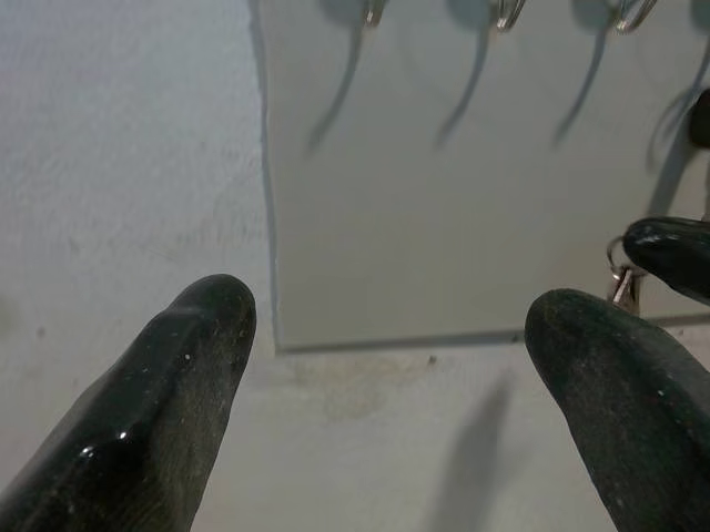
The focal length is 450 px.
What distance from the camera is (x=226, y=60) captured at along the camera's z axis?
20.3cm

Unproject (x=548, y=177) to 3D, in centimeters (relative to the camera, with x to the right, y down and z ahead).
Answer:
(10.1, -4.8, 23.9)

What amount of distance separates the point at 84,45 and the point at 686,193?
12.54 inches

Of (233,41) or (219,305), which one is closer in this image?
(219,305)

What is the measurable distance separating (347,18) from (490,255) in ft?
0.466

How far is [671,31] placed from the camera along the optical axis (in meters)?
0.220

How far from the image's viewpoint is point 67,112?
0.202 metres

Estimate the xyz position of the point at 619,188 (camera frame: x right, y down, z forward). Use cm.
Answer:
(14.5, -4.3, 24.7)

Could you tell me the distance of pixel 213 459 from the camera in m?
0.080

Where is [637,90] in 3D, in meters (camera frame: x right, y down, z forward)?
(0.144, -0.091, 0.229)

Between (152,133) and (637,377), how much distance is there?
0.710 feet

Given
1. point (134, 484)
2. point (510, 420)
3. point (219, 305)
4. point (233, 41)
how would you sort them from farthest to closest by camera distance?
point (510, 420), point (233, 41), point (219, 305), point (134, 484)

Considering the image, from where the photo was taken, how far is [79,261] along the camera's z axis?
0.744 feet

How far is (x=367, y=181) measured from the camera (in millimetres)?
227

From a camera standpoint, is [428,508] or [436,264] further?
[428,508]

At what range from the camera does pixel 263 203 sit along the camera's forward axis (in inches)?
8.94

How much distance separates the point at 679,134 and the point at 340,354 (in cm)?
22.5

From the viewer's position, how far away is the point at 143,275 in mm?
234

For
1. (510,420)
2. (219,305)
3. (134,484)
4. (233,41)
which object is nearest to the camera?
(134,484)

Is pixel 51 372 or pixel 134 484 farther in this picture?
pixel 51 372

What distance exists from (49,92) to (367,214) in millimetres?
157

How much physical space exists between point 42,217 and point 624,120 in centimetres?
30.1

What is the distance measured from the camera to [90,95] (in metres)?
0.201
